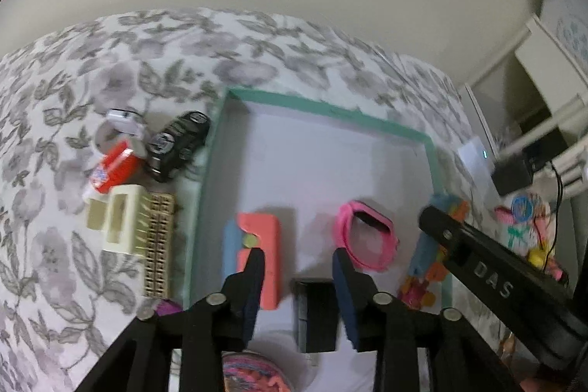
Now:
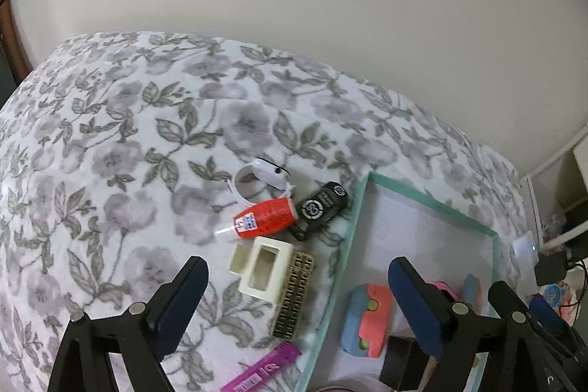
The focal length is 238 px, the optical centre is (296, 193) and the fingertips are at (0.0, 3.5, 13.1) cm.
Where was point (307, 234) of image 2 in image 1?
[166, 173]
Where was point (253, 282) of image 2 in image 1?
[111, 236]
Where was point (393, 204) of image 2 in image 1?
[275, 120]
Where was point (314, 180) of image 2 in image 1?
[175, 115]
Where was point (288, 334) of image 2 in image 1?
[159, 290]
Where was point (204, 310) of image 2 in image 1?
[89, 280]
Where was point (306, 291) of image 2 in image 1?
[170, 237]
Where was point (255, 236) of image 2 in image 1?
[110, 187]
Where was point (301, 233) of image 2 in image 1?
[156, 172]
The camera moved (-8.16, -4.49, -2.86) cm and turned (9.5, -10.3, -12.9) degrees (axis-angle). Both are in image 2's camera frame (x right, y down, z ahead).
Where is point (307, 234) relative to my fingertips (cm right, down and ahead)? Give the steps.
Match in image 1: (166, 173)
Lens distortion: too large to triangulate
Depth by eye: about 21.8 cm
Right of the camera = (x - centre x) * depth / focal length = (307 - 296) * 21.8 / 238 = 1.0 cm
Down from the camera = (y - centre y) * depth / focal length = (234 - 193) * 21.8 / 238 = 3.8 cm
From the fingertips = (right, down, depth) - fingertips = (1.0, 3.8, 21.8) - (0.0, 3.5, 13.1) = (1.0, 0.3, 8.7) cm
Would closing now pinch that exact spot? no
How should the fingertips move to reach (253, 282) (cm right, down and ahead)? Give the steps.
Match in image 1: (111, 236)
Lens distortion: too large to triangulate
Depth by eye: about 18.2 cm
Right of the camera: about -3.5 cm
Down from the camera: about 7.2 cm
From the fingertips = (right, down, depth) - fingertips = (-3.5, 7.2, 18.2) - (0.0, 3.5, 13.1) = (-3.5, 3.7, 5.1) cm
Would closing now pinch that exact spot? no
